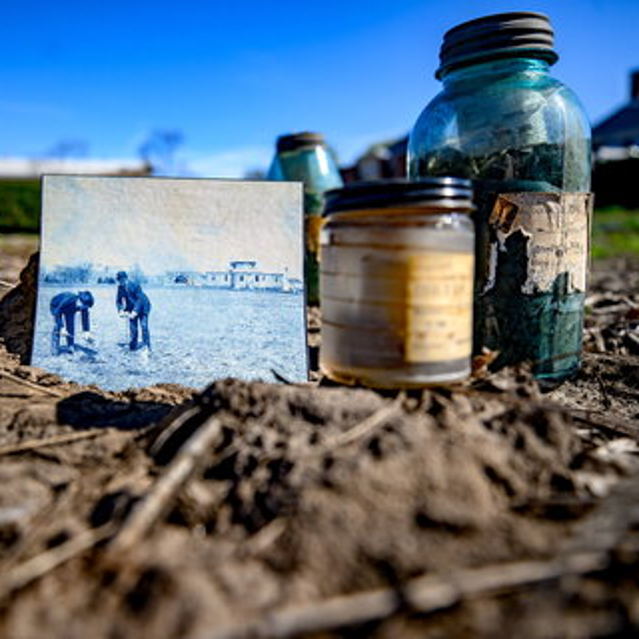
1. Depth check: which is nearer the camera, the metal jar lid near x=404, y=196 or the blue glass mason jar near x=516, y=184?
The metal jar lid
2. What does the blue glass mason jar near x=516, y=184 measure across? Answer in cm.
10.3 centimetres
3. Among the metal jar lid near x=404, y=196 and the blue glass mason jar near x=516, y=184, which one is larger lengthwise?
The blue glass mason jar
